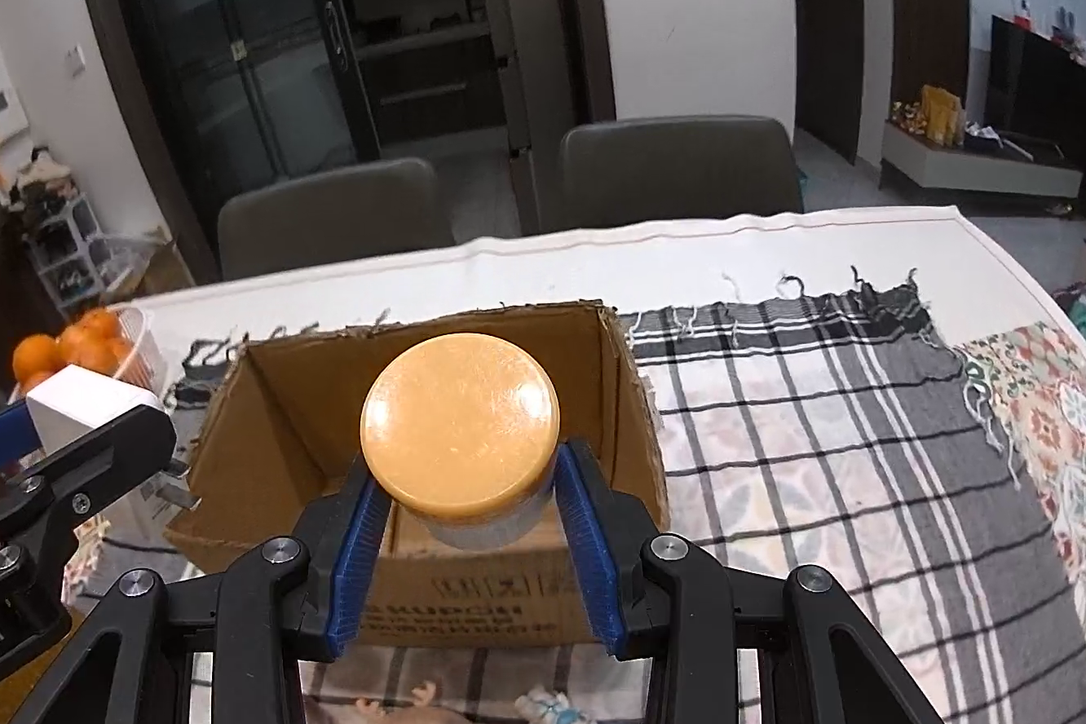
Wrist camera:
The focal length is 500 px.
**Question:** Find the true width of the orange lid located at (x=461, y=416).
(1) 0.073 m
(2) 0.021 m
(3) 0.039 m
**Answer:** (3)

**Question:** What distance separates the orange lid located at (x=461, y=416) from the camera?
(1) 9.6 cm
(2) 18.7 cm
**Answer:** (1)

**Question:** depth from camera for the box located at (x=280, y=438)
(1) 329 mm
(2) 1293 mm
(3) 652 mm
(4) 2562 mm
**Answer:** (1)

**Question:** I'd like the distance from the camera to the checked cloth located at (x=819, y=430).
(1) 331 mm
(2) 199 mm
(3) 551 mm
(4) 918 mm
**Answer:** (1)

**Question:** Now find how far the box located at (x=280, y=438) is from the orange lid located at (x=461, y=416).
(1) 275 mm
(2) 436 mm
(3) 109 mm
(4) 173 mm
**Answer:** (1)

